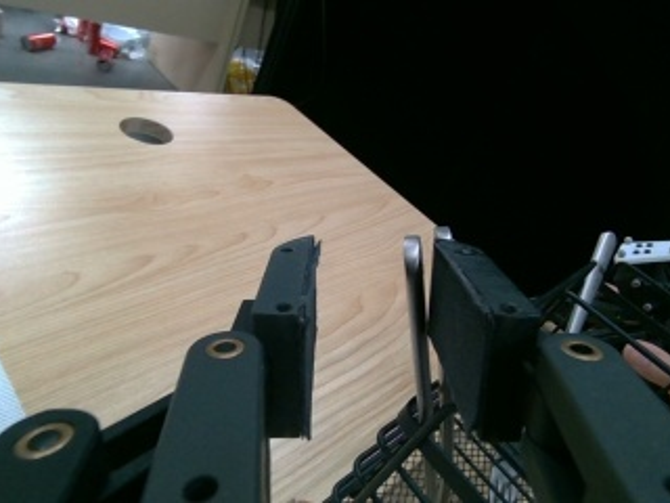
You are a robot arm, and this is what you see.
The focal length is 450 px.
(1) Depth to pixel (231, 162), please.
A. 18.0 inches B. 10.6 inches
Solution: A
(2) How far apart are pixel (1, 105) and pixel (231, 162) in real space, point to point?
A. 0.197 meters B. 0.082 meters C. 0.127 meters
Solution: A
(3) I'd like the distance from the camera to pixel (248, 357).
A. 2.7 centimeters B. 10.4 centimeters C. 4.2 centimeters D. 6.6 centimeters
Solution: D
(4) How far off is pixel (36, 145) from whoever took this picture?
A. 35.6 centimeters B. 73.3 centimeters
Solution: A
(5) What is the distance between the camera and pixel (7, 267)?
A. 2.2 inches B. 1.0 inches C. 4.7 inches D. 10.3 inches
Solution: D
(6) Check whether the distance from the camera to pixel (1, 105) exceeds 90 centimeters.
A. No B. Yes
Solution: A
